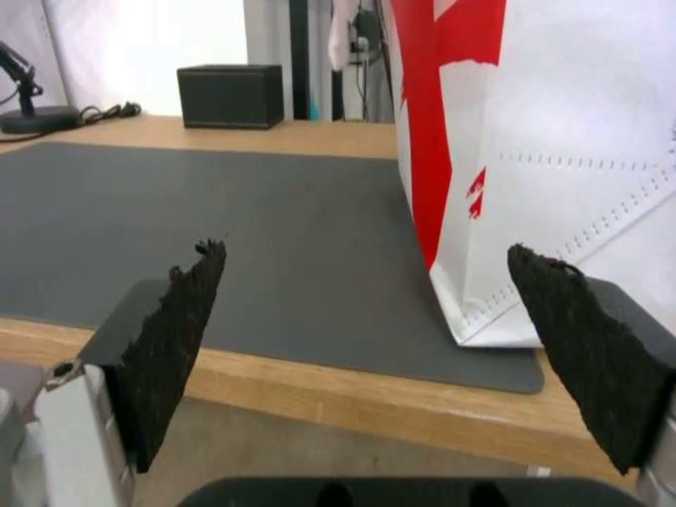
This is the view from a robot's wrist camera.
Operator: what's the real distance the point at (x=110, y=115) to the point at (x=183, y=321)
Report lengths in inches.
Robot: 37.8 in
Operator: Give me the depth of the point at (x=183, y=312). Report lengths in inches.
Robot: 3.8 in
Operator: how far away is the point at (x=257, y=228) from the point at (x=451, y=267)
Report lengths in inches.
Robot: 8.7 in
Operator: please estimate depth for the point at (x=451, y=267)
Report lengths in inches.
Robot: 9.1 in
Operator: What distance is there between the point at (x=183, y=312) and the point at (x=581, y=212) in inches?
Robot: 8.3 in
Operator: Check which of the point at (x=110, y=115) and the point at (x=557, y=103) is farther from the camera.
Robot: the point at (x=110, y=115)
